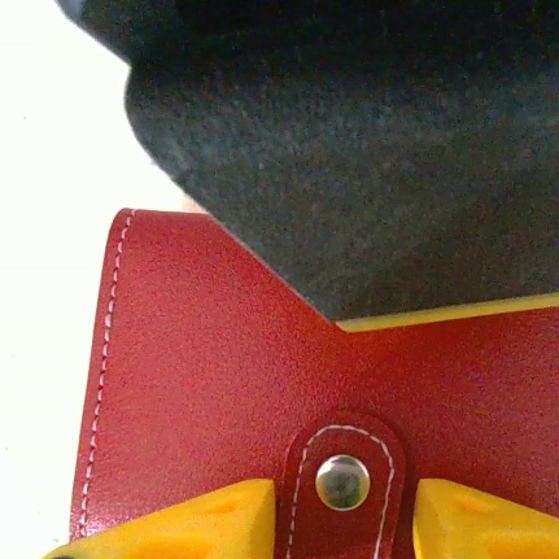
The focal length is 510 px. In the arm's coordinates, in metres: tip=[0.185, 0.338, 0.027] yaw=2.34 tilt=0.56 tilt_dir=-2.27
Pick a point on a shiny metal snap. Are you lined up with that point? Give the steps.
Shiny metal snap: at (344, 481)
Where the gripper would land: (348, 505)
Gap right in the image ≈ 0.000 m
Gap up in the image ≈ 0.004 m
Image right, in the arm's axes = (cos(yaw), sin(yaw)) = (cos(2.34), sin(2.34)) = (-0.696, 0.718)
Image up, in the arm's axes = (-sin(yaw), cos(yaw)) = (-0.718, -0.696)
Move = gap right · image right + gap up · image up = 0.000 · (-0.696, 0.718) + 0.004 · (-0.718, -0.696) = (-0.003, -0.003) m
New position = tip + move = (0.185, 0.338) + (-0.003, -0.003) = (0.182, 0.335) m
Length of the move = √((-0.003)² + (-0.003)²) = 0.004 m
Lined up (within 0.02 m)? 0.004 < 0.02, so yes
